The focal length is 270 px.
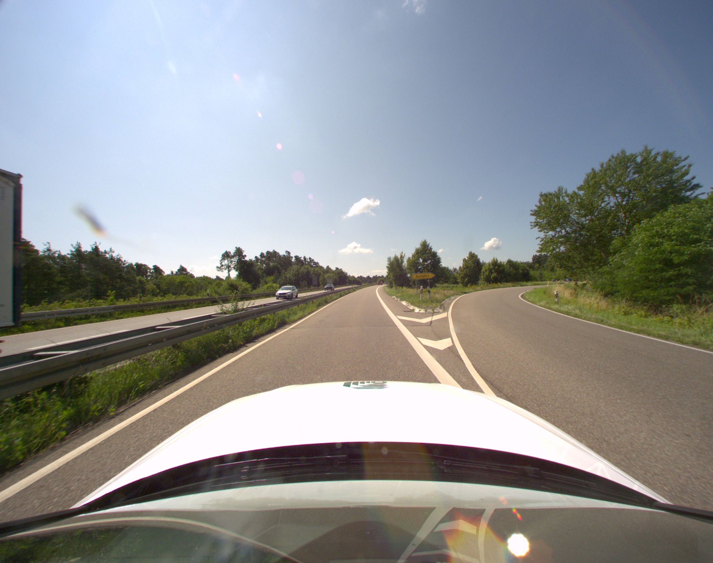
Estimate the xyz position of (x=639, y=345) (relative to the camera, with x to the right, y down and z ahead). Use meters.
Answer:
(6.50, 1.51, 6.24)

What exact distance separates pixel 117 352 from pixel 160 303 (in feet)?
56.0

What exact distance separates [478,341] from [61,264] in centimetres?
1021

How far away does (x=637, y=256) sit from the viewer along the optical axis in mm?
18086

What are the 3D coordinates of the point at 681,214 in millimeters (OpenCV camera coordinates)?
(17759, -3610, 14787)

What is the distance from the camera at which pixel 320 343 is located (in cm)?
703

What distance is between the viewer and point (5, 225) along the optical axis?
5267mm

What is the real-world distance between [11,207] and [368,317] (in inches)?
411

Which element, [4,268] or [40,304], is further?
[40,304]

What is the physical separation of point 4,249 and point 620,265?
3227 centimetres

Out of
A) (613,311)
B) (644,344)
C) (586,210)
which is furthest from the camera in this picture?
(586,210)

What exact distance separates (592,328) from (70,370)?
474 inches

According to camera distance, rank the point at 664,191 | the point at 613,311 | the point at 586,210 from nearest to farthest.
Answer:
the point at 613,311 → the point at 664,191 → the point at 586,210

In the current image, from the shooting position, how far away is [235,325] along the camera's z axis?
24.3 feet

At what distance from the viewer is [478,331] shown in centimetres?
824

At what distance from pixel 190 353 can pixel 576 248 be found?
144 ft

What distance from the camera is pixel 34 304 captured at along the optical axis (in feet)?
18.7

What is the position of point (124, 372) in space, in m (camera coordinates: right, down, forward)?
(-3.76, 1.45, 4.24)

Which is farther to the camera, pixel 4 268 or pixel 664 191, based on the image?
pixel 664 191

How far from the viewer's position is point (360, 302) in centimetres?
2186

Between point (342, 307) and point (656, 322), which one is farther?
point (342, 307)

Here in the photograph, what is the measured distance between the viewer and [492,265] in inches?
2223

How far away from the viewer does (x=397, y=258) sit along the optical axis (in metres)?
44.8
